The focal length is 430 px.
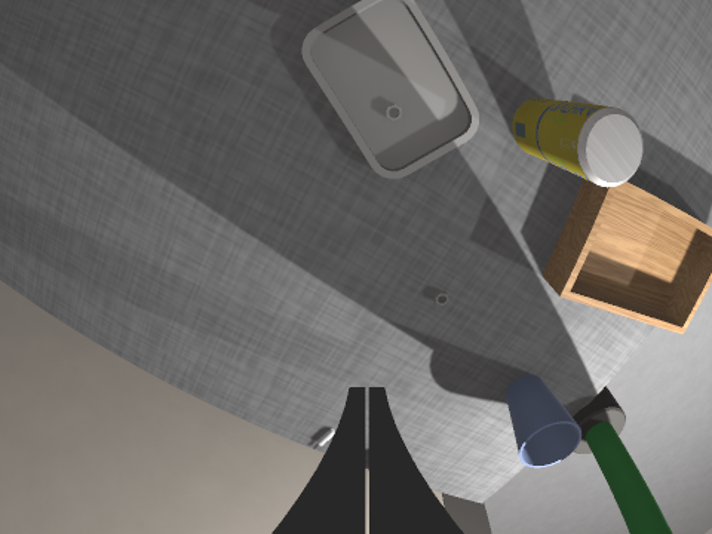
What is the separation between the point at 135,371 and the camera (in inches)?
22.50

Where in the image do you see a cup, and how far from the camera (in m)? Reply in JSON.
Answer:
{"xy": [536, 416], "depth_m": 0.393}

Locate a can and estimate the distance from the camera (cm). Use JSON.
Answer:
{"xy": [580, 138], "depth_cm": 23.0}

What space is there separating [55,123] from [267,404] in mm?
394

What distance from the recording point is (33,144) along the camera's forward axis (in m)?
0.355

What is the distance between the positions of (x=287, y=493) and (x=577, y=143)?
1.815ft

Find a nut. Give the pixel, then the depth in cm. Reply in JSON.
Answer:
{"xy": [441, 301], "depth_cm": 41.9}

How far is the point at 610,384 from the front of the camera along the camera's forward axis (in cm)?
164.6

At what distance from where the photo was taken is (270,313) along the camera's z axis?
0.430m

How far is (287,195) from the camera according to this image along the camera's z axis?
0.381 meters

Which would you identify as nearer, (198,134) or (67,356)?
(198,134)

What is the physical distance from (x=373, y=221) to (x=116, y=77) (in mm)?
285

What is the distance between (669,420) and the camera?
5.818ft

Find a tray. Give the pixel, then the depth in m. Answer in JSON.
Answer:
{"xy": [386, 73], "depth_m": 0.334}

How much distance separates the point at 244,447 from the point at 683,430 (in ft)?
8.174

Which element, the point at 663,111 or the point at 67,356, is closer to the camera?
the point at 663,111

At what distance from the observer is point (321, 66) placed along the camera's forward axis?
332 mm

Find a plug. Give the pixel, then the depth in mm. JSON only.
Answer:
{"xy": [325, 438], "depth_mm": 490}

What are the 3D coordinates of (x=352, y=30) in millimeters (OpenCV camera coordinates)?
(-4, -198, 319)

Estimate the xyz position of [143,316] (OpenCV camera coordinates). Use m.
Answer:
(-0.238, 0.055, 0.435)

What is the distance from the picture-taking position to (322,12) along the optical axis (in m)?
0.315

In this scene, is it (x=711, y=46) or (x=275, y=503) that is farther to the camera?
(x=275, y=503)
